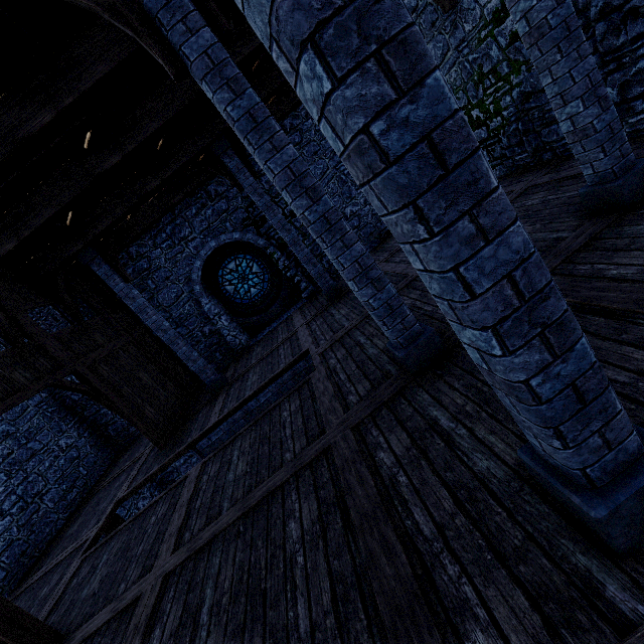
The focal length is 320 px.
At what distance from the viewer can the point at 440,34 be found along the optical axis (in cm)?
770

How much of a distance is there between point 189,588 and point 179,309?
9914 millimetres

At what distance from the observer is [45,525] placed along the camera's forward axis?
8.96 m

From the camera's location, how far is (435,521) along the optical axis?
7.95 feet

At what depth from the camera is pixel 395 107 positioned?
3.57 ft

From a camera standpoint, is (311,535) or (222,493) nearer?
(311,535)

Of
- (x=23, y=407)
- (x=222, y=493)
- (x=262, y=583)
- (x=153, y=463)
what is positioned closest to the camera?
(x=262, y=583)

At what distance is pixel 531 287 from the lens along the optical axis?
51.4 inches

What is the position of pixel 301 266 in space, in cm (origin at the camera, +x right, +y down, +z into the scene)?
(-79, -214, 1237)

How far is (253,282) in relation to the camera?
13.3 metres

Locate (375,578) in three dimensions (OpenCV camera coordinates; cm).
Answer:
(39, 185, 232)

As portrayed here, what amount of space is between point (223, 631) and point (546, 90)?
666 cm

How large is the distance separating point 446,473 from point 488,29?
8.68 metres

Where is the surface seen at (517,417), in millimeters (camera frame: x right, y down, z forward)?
(1043, 507, 1717)

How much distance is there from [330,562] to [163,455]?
7340 millimetres

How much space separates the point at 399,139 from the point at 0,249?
8401mm

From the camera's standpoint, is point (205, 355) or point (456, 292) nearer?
point (456, 292)

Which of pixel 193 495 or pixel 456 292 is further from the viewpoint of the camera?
pixel 193 495

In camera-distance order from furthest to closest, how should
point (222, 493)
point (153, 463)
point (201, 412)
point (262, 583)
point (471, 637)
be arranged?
point (201, 412)
point (153, 463)
point (222, 493)
point (262, 583)
point (471, 637)

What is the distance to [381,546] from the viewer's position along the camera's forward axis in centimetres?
248

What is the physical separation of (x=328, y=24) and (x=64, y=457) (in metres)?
14.1

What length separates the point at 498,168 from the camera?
8.98 meters

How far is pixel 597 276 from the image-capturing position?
338 cm
